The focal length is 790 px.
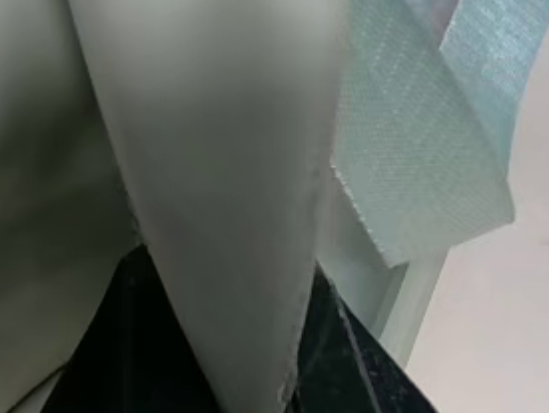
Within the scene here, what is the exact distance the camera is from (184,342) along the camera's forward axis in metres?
0.07

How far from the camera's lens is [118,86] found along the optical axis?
60 millimetres

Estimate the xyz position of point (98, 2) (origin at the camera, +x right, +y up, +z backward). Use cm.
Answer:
(-1.4, 1.6, -6.0)

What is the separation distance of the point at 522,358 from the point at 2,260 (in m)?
0.17

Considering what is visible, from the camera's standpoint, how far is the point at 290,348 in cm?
6.3

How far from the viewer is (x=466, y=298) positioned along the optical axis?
230 millimetres

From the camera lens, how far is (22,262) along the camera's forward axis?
0.09 metres

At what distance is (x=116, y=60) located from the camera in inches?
2.36

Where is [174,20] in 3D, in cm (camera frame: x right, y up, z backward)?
(-0.8, 1.4, -5.9)

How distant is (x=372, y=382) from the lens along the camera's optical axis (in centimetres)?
6.6

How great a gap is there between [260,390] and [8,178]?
0.03 metres

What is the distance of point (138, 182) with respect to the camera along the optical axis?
0.06 meters

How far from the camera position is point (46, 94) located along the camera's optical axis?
7.2 centimetres

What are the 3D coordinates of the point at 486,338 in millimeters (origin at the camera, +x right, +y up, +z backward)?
(56, -36, -223)
